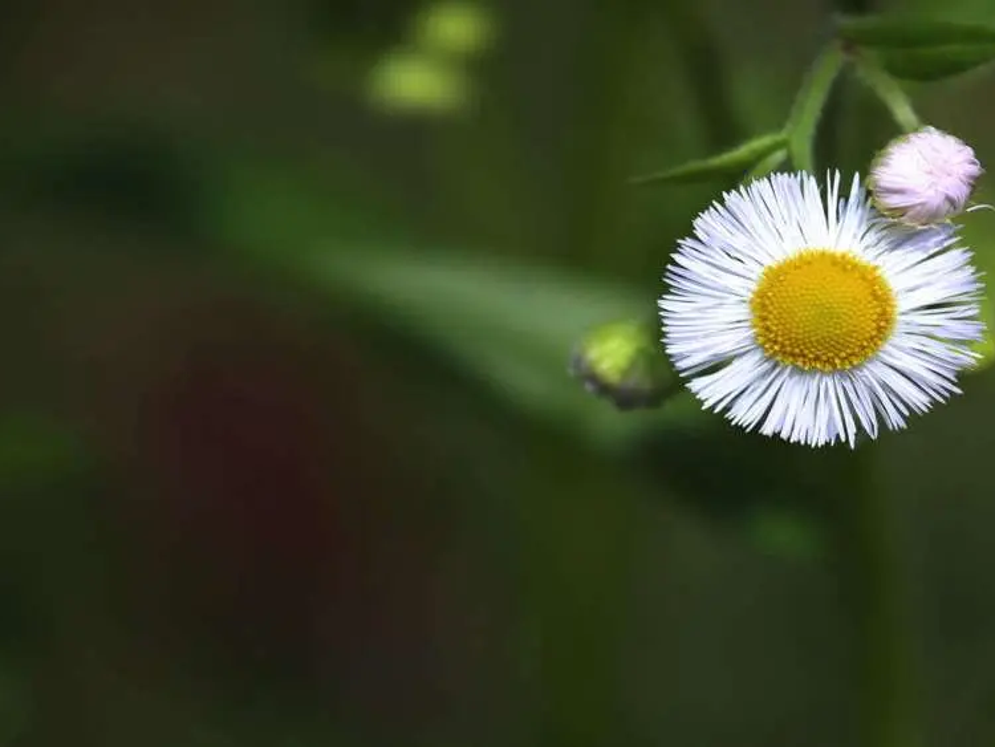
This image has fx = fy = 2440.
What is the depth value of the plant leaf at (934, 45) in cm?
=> Its depth is about 14.5 cm.
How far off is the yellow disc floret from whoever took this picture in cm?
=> Estimated at 13.9 cm.
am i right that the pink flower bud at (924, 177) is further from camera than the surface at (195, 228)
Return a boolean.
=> False
